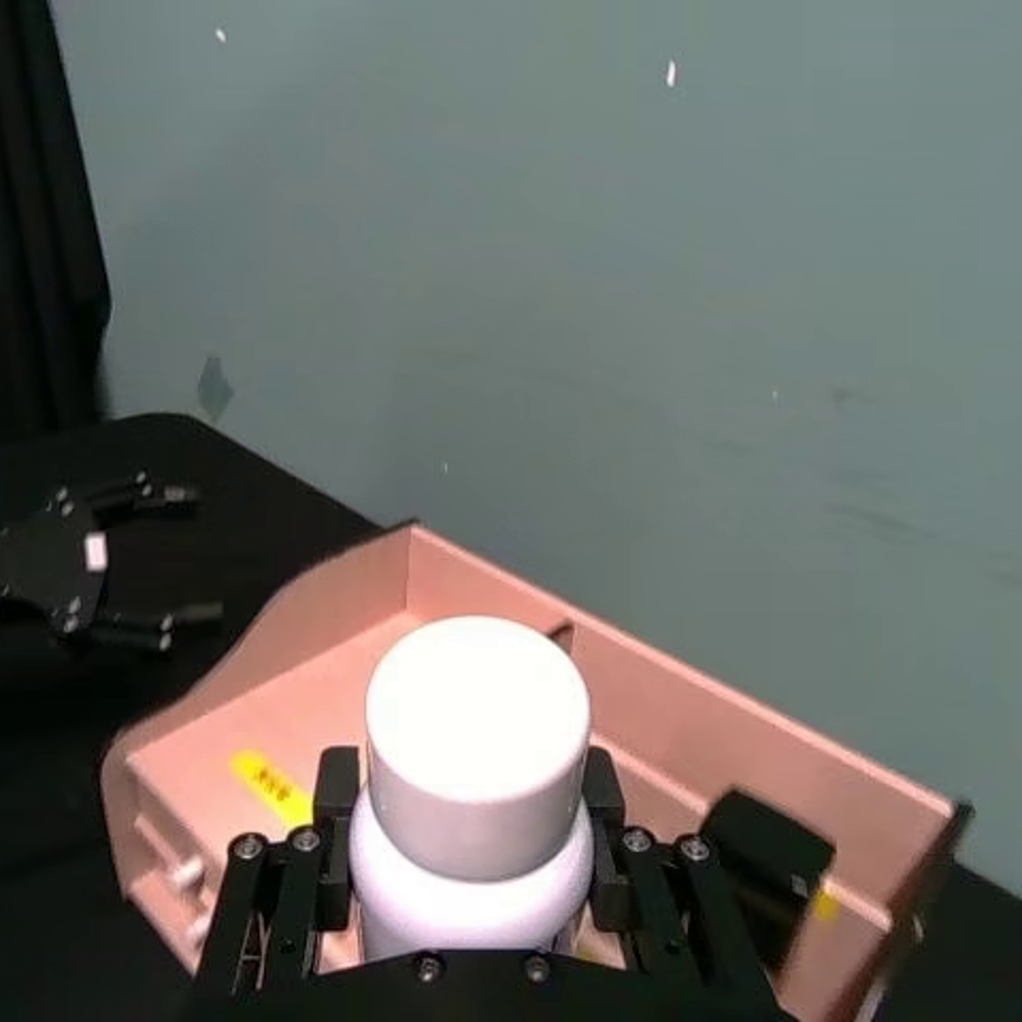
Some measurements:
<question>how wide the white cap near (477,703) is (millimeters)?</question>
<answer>My estimate is 31 mm.</answer>
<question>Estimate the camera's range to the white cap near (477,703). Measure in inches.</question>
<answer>Approximately 4.9 in.</answer>
